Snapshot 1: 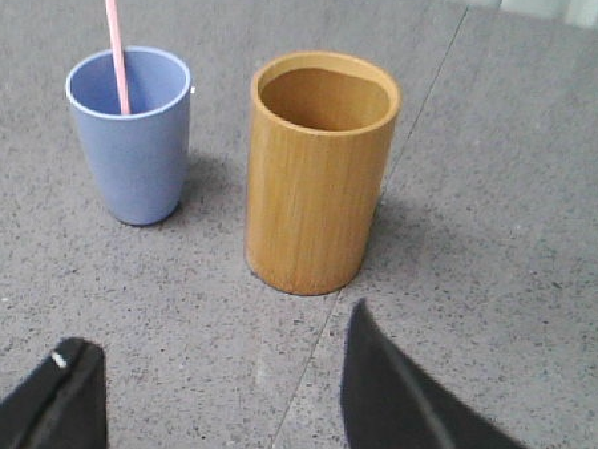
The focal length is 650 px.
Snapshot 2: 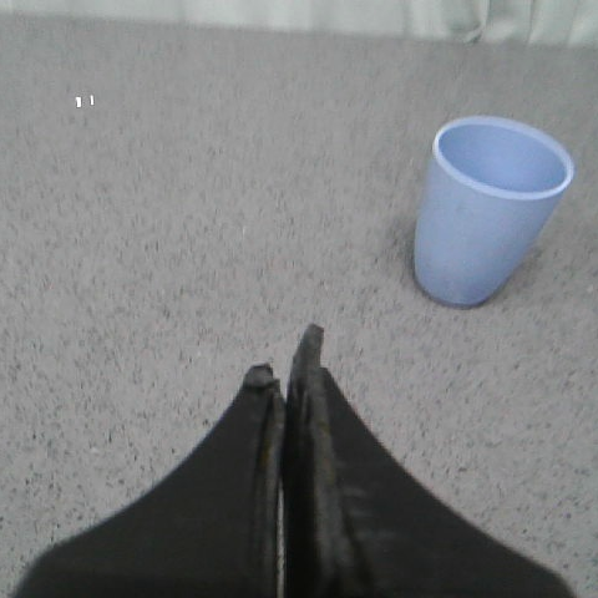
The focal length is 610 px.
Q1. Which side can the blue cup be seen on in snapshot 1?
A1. Left.

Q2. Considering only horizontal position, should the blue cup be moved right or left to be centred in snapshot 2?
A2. Left.

